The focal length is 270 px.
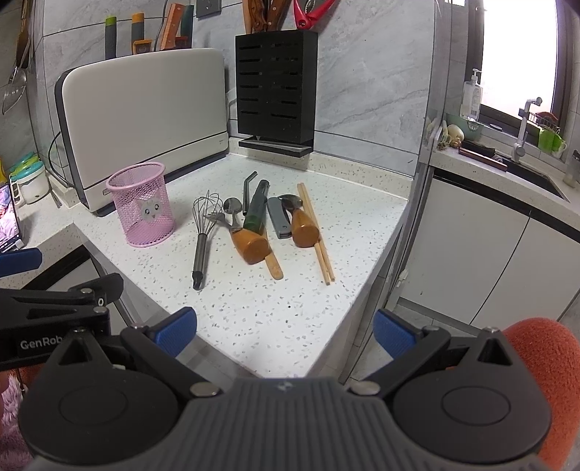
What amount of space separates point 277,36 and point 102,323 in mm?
511

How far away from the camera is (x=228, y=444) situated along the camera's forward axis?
38 millimetres

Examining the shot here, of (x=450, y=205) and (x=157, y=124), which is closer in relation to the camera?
(x=157, y=124)

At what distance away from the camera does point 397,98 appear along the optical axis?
0.405 meters

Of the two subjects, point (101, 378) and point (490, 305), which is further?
point (490, 305)

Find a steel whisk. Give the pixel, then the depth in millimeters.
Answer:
[202,236], 340 millimeters

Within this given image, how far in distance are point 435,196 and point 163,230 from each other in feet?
2.915

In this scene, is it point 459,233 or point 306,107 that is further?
point 459,233

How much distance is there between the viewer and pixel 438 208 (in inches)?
35.28

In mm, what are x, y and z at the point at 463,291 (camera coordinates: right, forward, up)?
(730, 973, -229)

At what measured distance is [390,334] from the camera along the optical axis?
0.371 feet

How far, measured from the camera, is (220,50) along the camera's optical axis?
532mm

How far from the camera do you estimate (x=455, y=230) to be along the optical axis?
89.1cm

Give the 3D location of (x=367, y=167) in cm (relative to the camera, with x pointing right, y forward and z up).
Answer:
(14.5, 49.1, 12.8)

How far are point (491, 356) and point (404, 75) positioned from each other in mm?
454

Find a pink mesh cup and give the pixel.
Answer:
(144,204)

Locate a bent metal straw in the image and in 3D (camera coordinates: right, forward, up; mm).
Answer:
[246, 196], at (-74, 455, 65)

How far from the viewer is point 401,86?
15.31 inches

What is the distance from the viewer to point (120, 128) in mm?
387

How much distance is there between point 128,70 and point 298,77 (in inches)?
11.93
